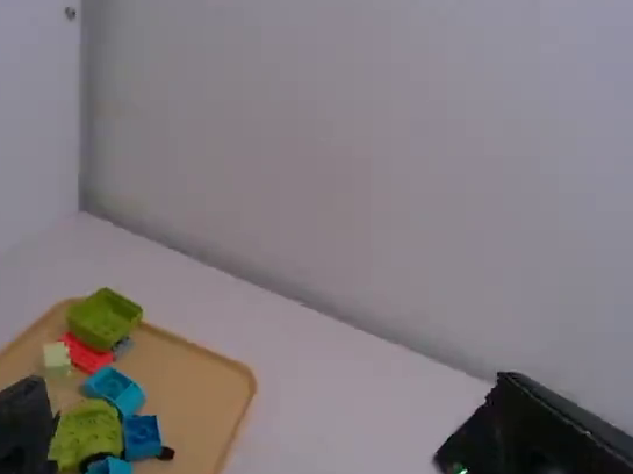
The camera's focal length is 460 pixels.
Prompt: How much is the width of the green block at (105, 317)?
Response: About 0.07 m.

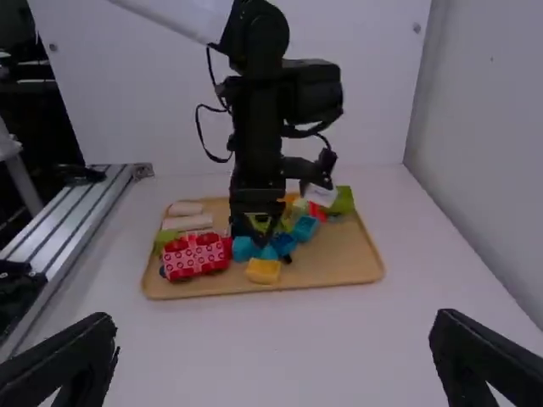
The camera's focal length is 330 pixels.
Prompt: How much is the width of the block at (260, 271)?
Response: About 0.05 m.

